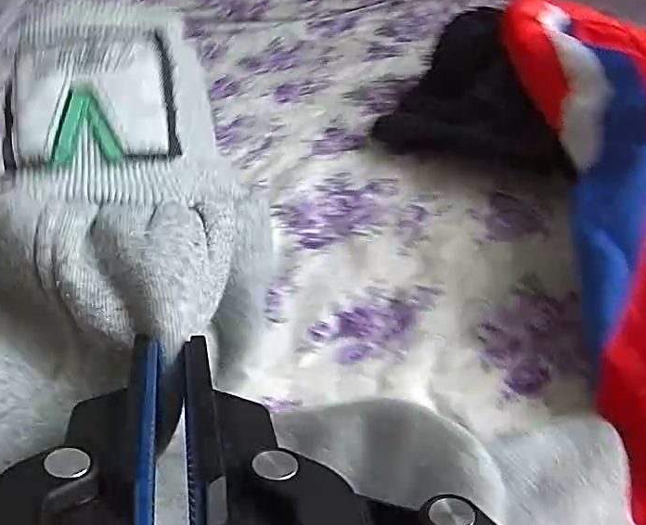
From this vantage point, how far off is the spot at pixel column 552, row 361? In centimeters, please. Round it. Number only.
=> 24
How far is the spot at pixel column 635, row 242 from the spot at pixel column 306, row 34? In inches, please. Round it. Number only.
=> 18
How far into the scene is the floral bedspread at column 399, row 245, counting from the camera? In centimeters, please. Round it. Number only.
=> 32
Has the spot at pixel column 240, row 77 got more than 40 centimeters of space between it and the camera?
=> yes
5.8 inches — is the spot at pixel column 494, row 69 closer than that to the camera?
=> no
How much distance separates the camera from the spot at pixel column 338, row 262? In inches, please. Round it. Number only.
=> 12
